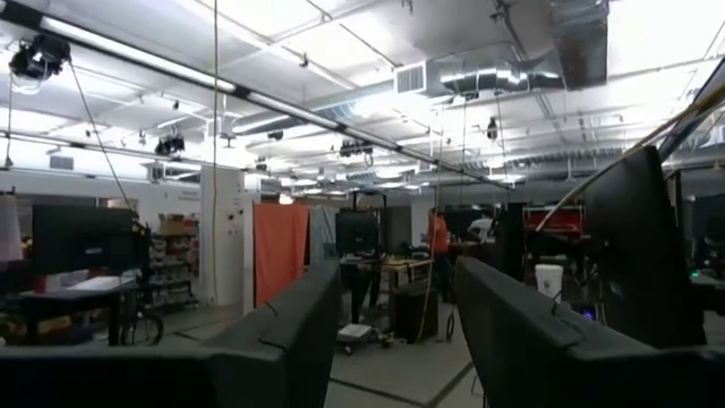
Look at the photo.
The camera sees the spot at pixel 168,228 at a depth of 5.57 m.
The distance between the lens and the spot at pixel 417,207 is 5.61 m.
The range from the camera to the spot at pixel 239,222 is 5.63 m.
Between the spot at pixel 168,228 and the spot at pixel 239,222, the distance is 1.08 m.
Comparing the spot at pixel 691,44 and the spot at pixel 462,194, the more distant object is the spot at pixel 462,194.
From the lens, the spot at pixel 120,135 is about 5.50 m away.
